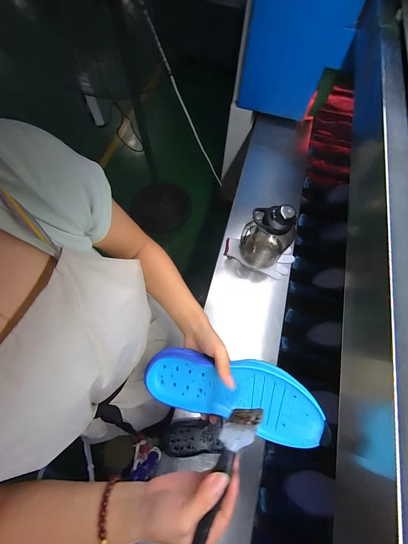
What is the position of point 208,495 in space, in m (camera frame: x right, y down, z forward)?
(0.005, 0.227, 0.233)

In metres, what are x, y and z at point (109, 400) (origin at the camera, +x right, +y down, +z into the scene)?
(-0.158, 0.216, 0.383)

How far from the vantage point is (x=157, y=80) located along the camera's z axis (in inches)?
38.05

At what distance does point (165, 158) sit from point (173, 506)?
4.758 feet

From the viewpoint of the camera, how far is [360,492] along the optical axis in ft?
1.696

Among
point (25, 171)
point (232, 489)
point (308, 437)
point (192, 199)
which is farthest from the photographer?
point (192, 199)

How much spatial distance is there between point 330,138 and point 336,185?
10.53 inches

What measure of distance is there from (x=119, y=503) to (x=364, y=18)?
3.814 feet

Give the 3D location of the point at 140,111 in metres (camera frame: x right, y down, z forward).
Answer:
(-0.309, -0.781, 1.118)

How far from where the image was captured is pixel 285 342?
690mm

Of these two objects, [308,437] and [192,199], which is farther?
[192,199]

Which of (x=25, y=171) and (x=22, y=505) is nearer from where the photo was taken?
(x=25, y=171)

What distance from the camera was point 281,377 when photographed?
31.0cm

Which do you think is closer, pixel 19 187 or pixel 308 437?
pixel 19 187

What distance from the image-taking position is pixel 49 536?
0.243 metres

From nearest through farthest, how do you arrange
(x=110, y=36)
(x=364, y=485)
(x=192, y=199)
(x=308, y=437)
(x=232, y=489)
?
(x=232, y=489)
(x=308, y=437)
(x=364, y=485)
(x=110, y=36)
(x=192, y=199)

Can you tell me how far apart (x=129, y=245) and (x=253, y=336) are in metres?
0.467

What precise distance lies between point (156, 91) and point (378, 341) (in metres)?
1.256

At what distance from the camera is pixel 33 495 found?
10.55 inches

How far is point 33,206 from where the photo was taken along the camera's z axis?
179mm

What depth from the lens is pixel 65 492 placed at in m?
0.275

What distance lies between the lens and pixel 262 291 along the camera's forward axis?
2.296 ft

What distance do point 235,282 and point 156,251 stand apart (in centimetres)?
38.3
